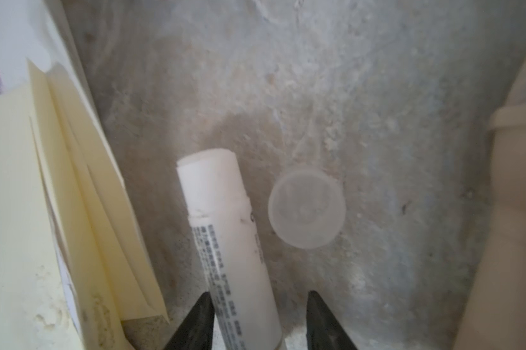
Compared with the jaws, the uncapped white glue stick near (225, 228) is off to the left.
